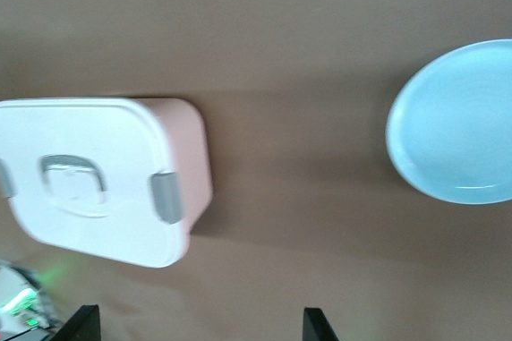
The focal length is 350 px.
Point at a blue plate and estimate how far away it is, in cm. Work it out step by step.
Pixel: (458, 135)
Endpoints: (448, 53), (448, 201)
Apparent size = 201 - 53 = 148 px
Physical size ≈ 17.5 cm
Distance = focal length · physical size / apparent size = 350 · 17.5 / 148 = 41.4 cm
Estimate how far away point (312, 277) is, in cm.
58.2
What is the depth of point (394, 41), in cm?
39.2
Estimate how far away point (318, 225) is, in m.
0.536
